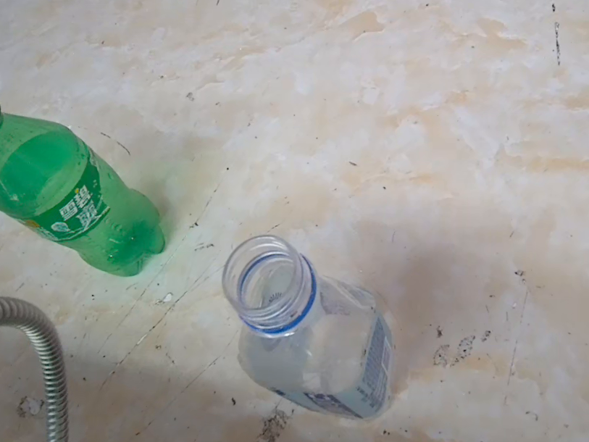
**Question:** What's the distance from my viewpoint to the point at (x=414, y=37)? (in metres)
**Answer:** around 0.428 metres

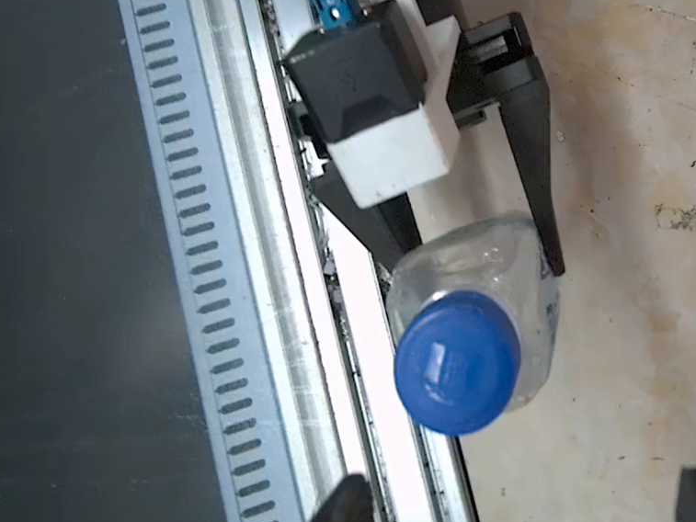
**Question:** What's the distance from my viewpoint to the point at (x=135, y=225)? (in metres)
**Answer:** around 0.420 metres

